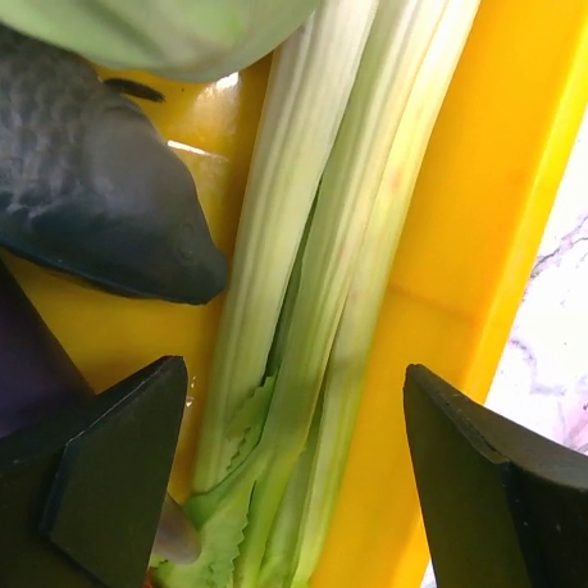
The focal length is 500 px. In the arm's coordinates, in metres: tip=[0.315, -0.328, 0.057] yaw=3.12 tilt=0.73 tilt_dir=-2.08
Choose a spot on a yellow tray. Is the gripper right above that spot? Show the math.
Yellow tray: pixel (523, 80)
Going straight down, the gripper lands at: (280, 366)
Offset right in the picture ≈ 0.060 m
Offset up in the picture ≈ 0.082 m
Picture right, in the arm's axes = (cos(yaw), sin(yaw)) = (cos(3.12), sin(3.12)) = (-1.000, 0.022)
Picture up, in the arm's axes = (-sin(yaw), cos(yaw)) = (-0.022, -1.000)
Move = offset right * picture right + offset up * picture up = 0.060 * (-1.000, 0.022) + 0.082 * (-0.022, -1.000) = (-0.062, -0.081) m
New position = tip + move = (0.315, -0.328) + (-0.062, -0.081) = (0.253, -0.409) m
Length of the move = sqrt((-0.062)^2 + (-0.081)^2) = 0.102 m
Lined up (within 0.02 m)? 0.102 >= 0.02, so no
